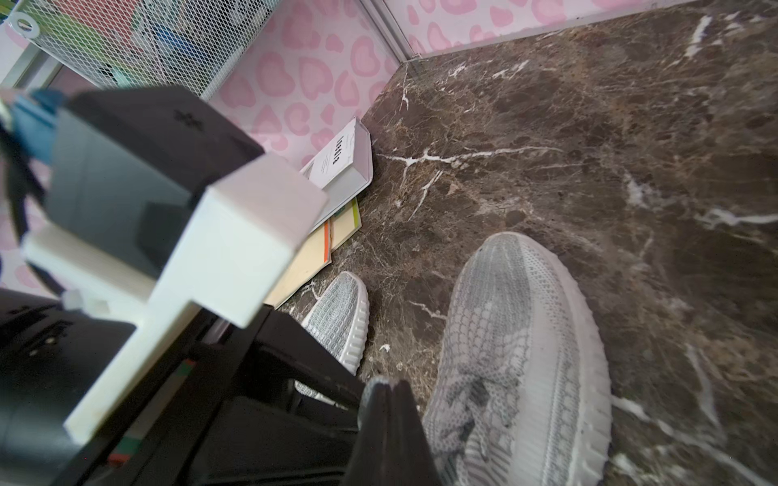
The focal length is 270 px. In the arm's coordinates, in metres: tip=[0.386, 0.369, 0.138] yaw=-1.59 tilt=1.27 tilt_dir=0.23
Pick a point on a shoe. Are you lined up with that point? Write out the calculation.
Shoe: at (517, 417)
Spot straight below the gripper: (468, 429)
Offset right in the image: about 0.021 m
Offset up in the image: about 0.004 m
Image right, in the arm's axes = (cos(yaw), sin(yaw)) = (cos(-1.59), sin(-1.59)) = (-0.019, -1.000)
Image up, in the arm's axes = (-sin(yaw), cos(yaw)) = (1.000, -0.019)
Move = offset right * image right + offset up * image up = 0.021 * (-0.019, -1.000) + 0.004 * (1.000, -0.019) = (0.004, -0.021) m
Goal = tip + move = (0.386, 0.369) + (0.004, -0.021) = (0.390, 0.348) m
Distance to move = sqrt(0.004^2 + (-0.021)^2) = 0.021 m
Lined up (within 0.02 m)? 0.021 >= 0.02, so no
